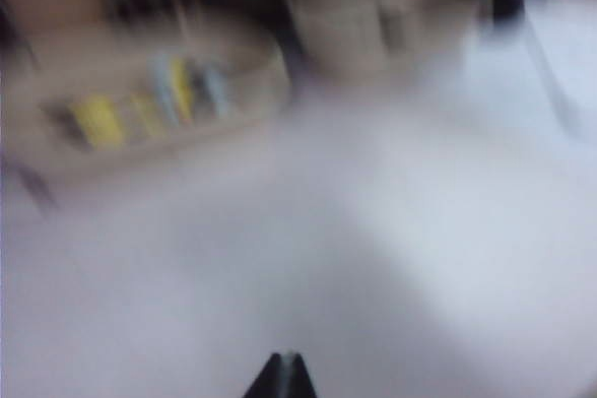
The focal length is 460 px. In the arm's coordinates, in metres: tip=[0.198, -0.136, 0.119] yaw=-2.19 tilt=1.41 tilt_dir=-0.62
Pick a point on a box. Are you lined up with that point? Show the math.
Box: pixel (61, 169)
Spot straight below the gripper: below the image
Offset right in the image ≈ -0.162 m
Offset up in the image ≈ 0.183 m
Image right, in the arm's axes = (cos(yaw), sin(yaw)) = (cos(-2.19), sin(-2.19)) = (-0.580, -0.814)
Image up, in the arm's axes = (-sin(yaw), cos(yaw)) = (0.814, -0.580)
Move = offset right × image right + offset up × image up = -0.162 × (-0.580, -0.814) + 0.183 × (0.814, -0.580) = (0.243, 0.026) m
Target = tip + move = (0.198, -0.136) + (0.243, 0.026) = (0.441, -0.110) m
Length of the move = √(0.243² + 0.026²) = 0.244 m
Lined up (within 0.02 m)? 0.244 ≥ 0.02, so no
